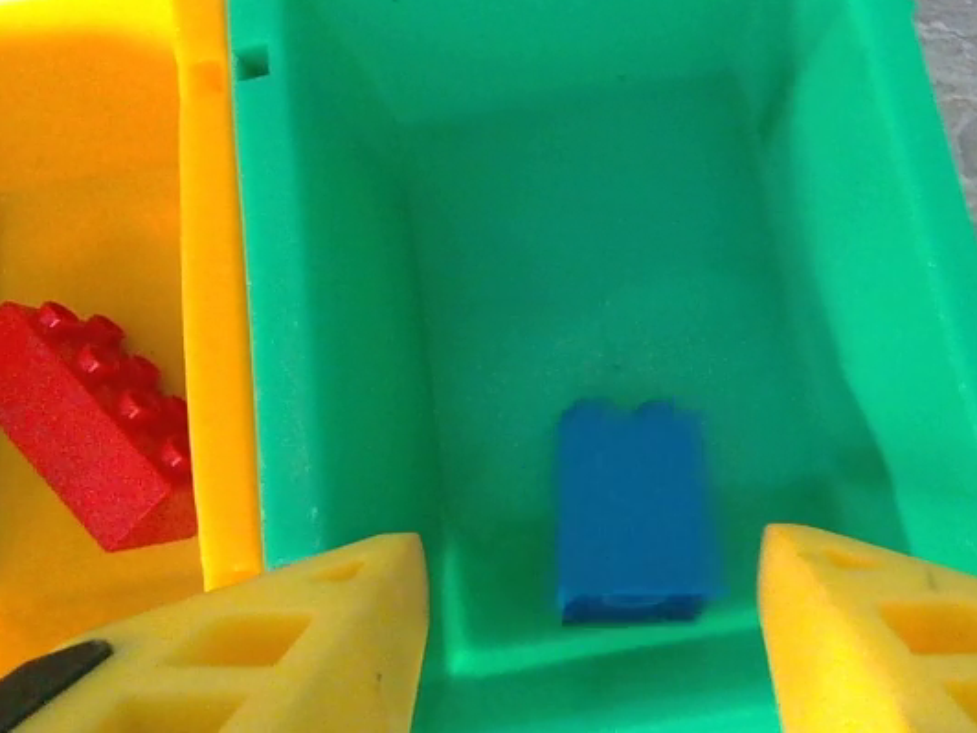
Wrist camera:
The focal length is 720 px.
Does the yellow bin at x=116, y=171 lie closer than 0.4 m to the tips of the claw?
Yes.
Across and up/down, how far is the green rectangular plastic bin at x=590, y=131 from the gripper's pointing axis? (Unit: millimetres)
Right: 1 mm, up: 27 mm.
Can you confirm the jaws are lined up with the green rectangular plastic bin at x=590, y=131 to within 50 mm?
Yes.
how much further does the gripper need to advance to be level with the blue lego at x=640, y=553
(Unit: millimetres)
About 44 mm.
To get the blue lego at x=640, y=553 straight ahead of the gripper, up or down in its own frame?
Down.
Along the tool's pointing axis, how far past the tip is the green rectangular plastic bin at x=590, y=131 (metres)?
About 0.132 m.
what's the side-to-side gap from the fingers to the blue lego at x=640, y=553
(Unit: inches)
Right: 0.4 in.
